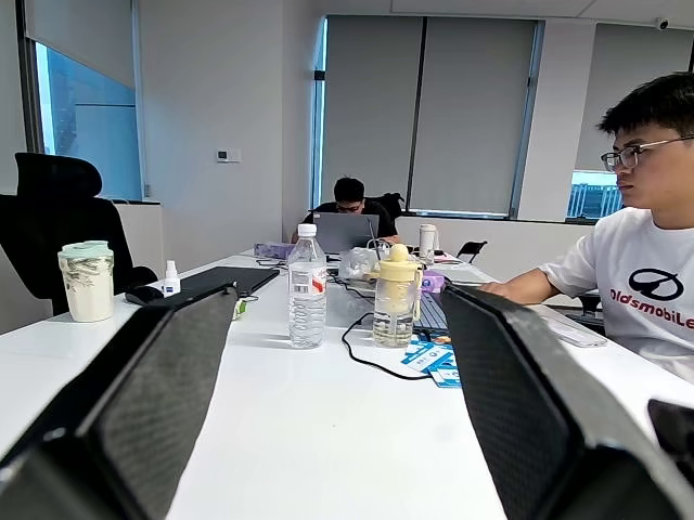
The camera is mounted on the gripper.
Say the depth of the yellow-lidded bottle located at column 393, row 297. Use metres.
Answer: 0.653 m, roughly.
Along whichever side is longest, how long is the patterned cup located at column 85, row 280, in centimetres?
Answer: It's about 16.7 cm long.
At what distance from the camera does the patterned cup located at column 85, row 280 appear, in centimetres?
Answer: It's 66.6 cm away.
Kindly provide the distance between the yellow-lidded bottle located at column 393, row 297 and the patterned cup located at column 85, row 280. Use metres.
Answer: approx 0.623 m
